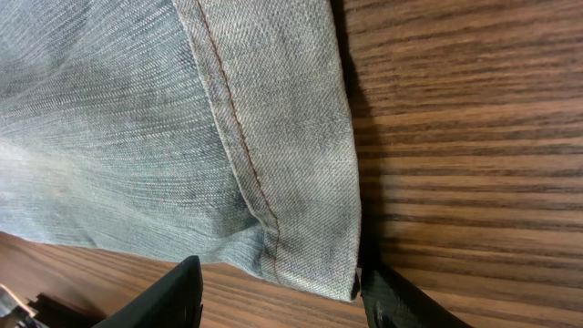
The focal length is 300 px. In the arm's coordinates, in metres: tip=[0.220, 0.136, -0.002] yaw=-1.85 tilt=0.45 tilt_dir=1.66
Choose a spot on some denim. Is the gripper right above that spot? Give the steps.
Denim: pixel (178, 158)
Going straight down, the gripper lands at: (287, 271)
Error right in the picture ≈ -0.046 m
Error up in the picture ≈ 0.026 m
Picture right, in the arm's axes = (cos(yaw), sin(yaw)) = (cos(-1.85), sin(-1.85)) = (-0.276, -0.961)
Picture up, in the arm's axes = (-sin(yaw), cos(yaw)) = (0.961, -0.276)
Move = error right × picture right + error up × picture up = -0.046 × (-0.276, -0.961) + 0.026 × (0.961, -0.276) = (0.038, 0.037) m
Target = tip + move = (0.220, 0.136) + (0.038, 0.037) = (0.258, 0.173) m
Length of the move = √(0.038² + 0.037²) = 0.053 m
Lined up (within 0.02 m)? 0.053 ≥ 0.02, so no
